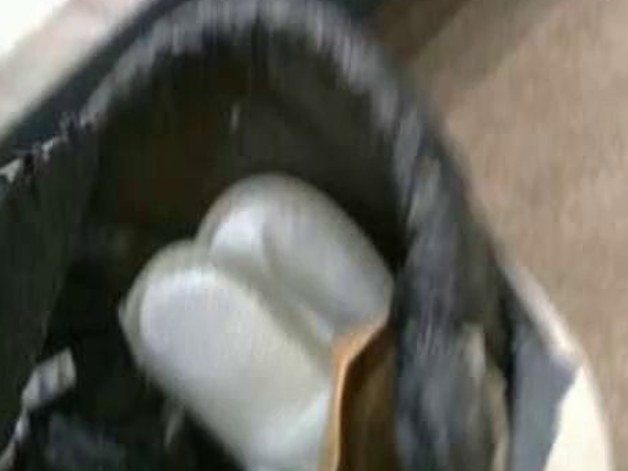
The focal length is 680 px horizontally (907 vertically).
How far is the spot at (198, 119) from where the picture was taken? Answer in mm. Answer: 354 millimeters.
How far is the spot at (588, 113) from where the picture was taken? Answer in mm. Answer: 788 millimeters.
How far is the spot at (602, 235) from where the picture was taken? Answer in mm. Answer: 697 millimeters.
How far is the spot at (191, 453) from where the picture was taken? Answer in mm. Answer: 396 millimeters.
How far is the spot at (203, 379) from where the picture was taken? Answer in mm. Answer: 384 millimeters.
How far is the spot at (414, 46) from where the picture was taken? Answer in mm. Answer: 1006 millimeters.
Depth estimate for the spot at (536, 18), please. Answer in mm. Answer: 917 millimeters.
